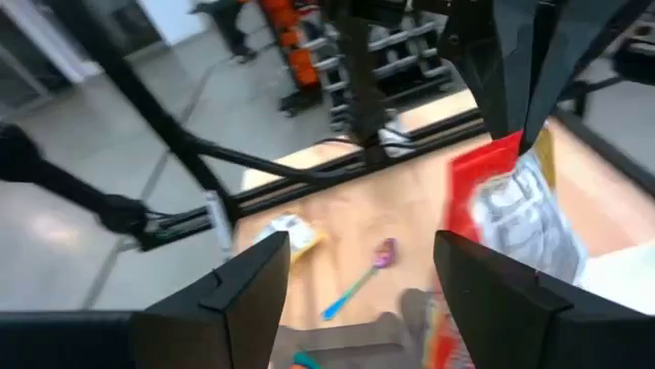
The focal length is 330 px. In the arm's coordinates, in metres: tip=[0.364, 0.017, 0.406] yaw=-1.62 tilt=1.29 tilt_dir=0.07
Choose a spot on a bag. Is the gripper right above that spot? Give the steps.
Bag: pixel (512, 219)
Spot straight below the gripper: below the image
Offset right in the image ≈ 0.052 m
Offset up in the image ≈ 0.014 m
Image right, in the arm's axes = (cos(yaw), sin(yaw)) = (cos(-1.62), sin(-1.62)) = (-0.049, -0.999)
Image up, in the arm's axes = (-sin(yaw), cos(yaw)) = (0.999, -0.049)
Move = offset right × image right + offset up × image up = 0.052 × (-0.049, -0.999) + 0.014 × (0.999, -0.049) = (0.011, -0.053) m
Target = tip + move = (0.364, 0.017) + (0.011, -0.053) = (0.375, -0.036) m
Distance to move = √(0.011² + (-0.053)²) = 0.054 m
Lined up (within 0.02 m)? 0.054 ≥ 0.02, so no
